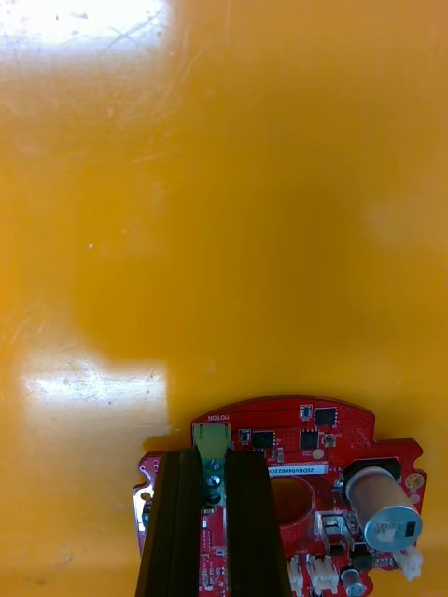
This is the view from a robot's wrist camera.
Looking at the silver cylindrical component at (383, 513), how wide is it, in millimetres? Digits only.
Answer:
15
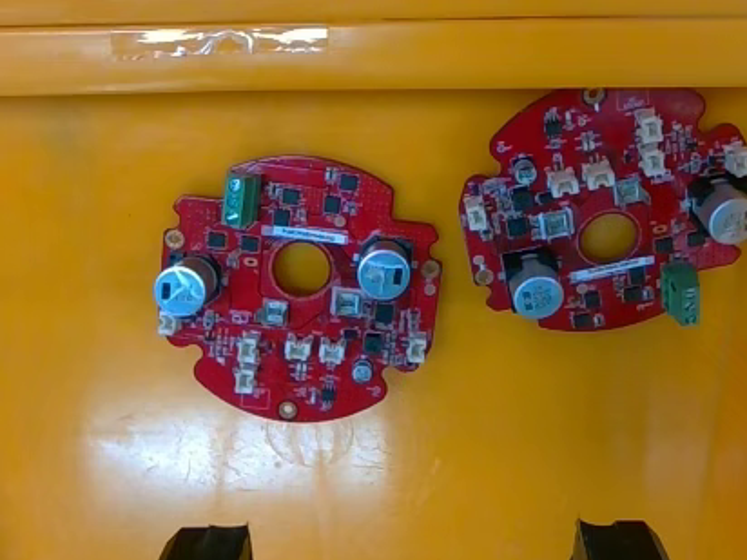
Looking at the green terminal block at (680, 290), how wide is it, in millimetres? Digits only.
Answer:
11
